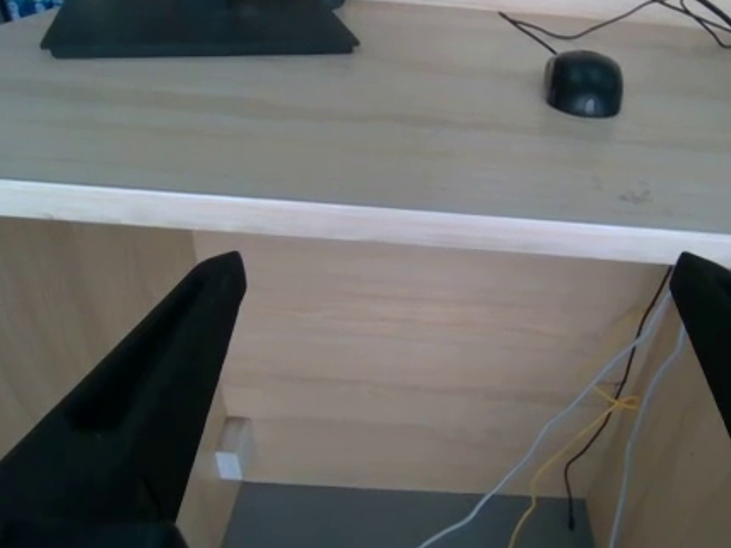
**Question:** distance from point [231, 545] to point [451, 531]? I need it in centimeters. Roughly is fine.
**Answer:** 43 centimeters.

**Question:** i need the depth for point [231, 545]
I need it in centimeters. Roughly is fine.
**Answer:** 108 centimeters.

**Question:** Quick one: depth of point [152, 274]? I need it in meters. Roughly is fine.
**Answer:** 0.68 meters.

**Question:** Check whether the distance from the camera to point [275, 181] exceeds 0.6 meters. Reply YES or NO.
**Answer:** NO.

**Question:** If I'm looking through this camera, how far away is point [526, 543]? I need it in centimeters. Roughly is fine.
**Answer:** 104 centimeters.

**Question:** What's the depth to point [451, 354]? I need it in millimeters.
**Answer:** 914 millimeters.

